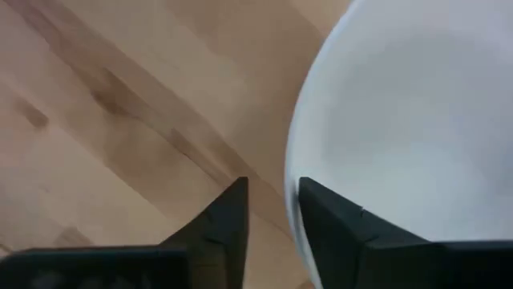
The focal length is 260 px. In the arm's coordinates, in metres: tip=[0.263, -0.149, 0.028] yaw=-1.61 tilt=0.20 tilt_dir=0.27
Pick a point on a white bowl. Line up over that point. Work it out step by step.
White bowl: pixel (401, 120)
Where the gripper would land: (278, 164)
Gap right in the picture ≈ 0.064 m
Gap up in the picture ≈ 0.026 m
Picture right, in the arm's axes = (cos(yaw), sin(yaw)) = (cos(-1.61), sin(-1.61)) = (-0.039, -0.999)
Picture up, in the arm's axes = (-sin(yaw), cos(yaw)) = (0.999, -0.039)
Move = gap right × picture right + gap up × picture up = 0.064 × (-0.039, -0.999) + 0.026 × (0.999, -0.039) = (0.023, -0.065) m
New position = tip + move = (0.263, -0.149) + (0.023, -0.065) = (0.286, -0.214) m
Distance to move = √(0.023² + (-0.065)²) = 0.069 m
Lined up before moving (within 0.02 m)? 0.069 ≥ 0.02, so no
